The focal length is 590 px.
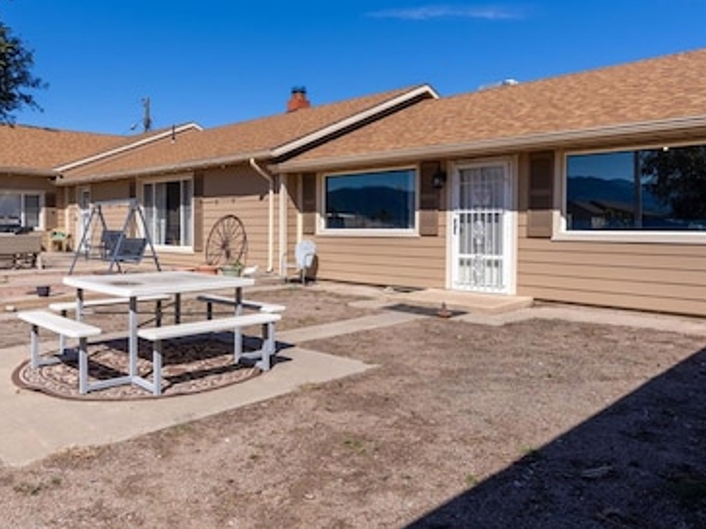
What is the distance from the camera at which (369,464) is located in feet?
10.8

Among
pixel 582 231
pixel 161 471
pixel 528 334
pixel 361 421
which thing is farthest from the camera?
pixel 582 231

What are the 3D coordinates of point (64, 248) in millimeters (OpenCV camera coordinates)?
(-9561, -526, 18819)

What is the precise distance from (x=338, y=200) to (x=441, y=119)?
246cm

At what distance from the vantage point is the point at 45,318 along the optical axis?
469 centimetres

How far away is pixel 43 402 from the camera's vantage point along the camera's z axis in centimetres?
410

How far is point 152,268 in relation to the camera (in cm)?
1416

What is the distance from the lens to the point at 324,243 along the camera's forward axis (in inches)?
458

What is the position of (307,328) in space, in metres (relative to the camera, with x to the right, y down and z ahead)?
(-0.57, 0.75, 7.14)

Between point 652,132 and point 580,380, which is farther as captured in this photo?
point 652,132

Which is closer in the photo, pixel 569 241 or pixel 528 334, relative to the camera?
pixel 528 334

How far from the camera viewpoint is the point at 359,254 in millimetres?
11096

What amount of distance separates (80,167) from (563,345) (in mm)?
17435

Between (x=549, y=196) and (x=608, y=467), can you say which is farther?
(x=549, y=196)

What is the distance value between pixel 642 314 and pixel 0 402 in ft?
24.1

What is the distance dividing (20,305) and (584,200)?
8.07 metres

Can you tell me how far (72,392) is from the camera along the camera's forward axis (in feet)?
14.3

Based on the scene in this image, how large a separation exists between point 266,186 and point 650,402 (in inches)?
352

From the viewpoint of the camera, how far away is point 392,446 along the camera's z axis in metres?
3.56

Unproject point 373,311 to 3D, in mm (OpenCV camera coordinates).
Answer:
(259, 636, 8511)

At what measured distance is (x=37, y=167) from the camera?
1838 cm

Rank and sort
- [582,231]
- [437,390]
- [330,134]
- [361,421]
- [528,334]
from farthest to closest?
1. [330,134]
2. [582,231]
3. [528,334]
4. [437,390]
5. [361,421]

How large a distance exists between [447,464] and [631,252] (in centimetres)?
574
